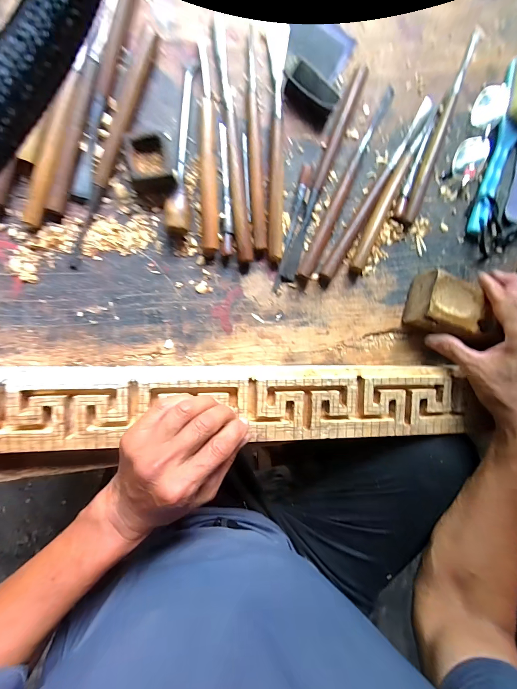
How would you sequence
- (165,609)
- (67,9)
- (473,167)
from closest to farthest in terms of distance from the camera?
(165,609)
(67,9)
(473,167)

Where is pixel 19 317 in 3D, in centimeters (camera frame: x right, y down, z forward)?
(-25.5, -2.9, 33.1)

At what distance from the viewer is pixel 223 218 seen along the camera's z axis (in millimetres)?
351

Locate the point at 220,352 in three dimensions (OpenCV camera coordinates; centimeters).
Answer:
(-4.4, 0.9, 36.5)

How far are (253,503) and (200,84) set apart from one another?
0.552m

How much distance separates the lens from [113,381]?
12.51 inches

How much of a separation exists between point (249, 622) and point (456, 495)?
27.1 centimetres

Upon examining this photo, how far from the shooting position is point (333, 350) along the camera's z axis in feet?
1.271

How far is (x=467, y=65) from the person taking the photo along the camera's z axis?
39.7 centimetres

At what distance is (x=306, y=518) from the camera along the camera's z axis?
0.461 meters

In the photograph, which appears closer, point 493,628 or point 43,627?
point 43,627

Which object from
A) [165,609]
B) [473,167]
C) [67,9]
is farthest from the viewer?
[473,167]

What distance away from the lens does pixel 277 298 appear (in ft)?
1.223

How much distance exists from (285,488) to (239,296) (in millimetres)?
405

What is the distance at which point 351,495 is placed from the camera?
429 mm

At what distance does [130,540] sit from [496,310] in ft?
1.482

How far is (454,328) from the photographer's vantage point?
36.8 cm

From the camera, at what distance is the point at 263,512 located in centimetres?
48.2

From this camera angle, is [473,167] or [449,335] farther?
[473,167]

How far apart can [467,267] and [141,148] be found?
0.425 m

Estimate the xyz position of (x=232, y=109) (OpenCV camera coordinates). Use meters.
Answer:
(-0.029, -0.264, 0.349)

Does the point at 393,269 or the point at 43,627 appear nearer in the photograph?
the point at 43,627

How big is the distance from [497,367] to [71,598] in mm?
472
